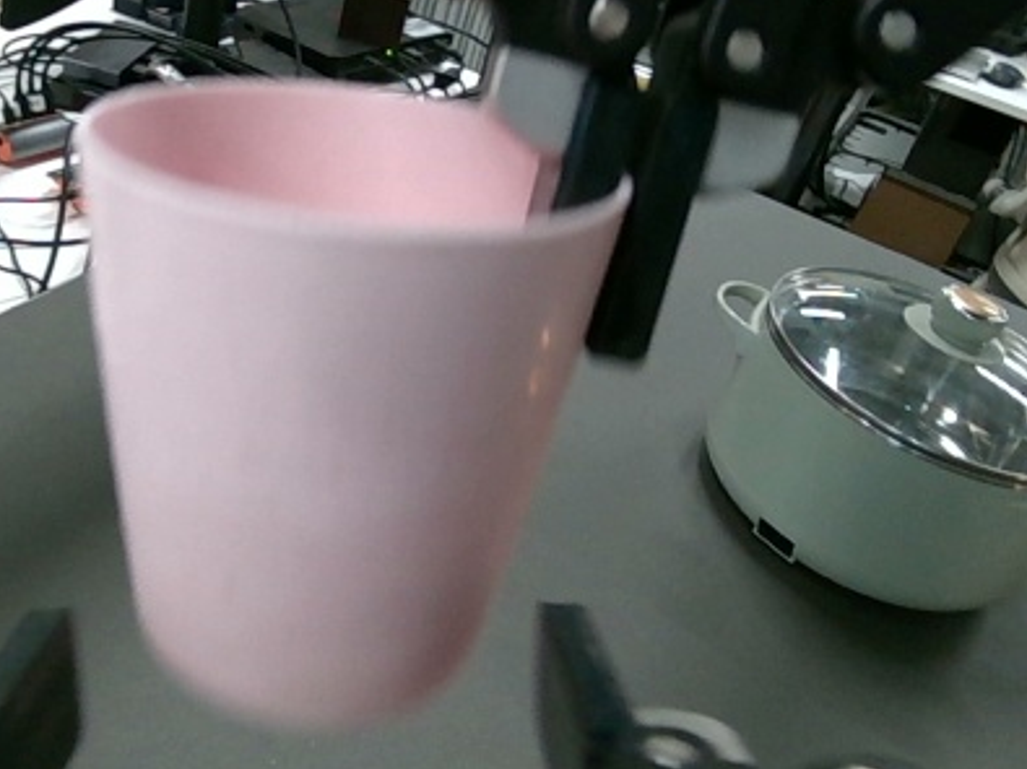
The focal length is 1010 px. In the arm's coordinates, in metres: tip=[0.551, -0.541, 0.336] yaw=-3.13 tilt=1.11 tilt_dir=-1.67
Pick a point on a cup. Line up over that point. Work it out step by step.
Cup: at (326, 427)
Going straight down, the gripper lands at: (309, 687)
Gap right in the picture ≈ -0.007 m
Gap up in the picture ≈ -0.001 m
Picture right, in the arm's axes = (cos(yaw), sin(yaw)) = (cos(-3.13), sin(-3.13)) = (-1.000, -0.012)
Picture up, in the arm's axes = (-sin(yaw), cos(yaw)) = (0.012, -1.000)
Move = gap right · picture right + gap up · picture up = -0.007 · (-1.000, -0.012) + (-0.001) · (0.012, -1.000) = (0.007, 0.001) m
Goal = tip + move = (0.551, -0.541) + (0.007, 0.001) = (0.558, -0.540) m
Distance to move = √(0.007² + 0.001²) = 0.007 m
Lined up before the move (within 0.02 m)? 0.007 < 0.02, so yes
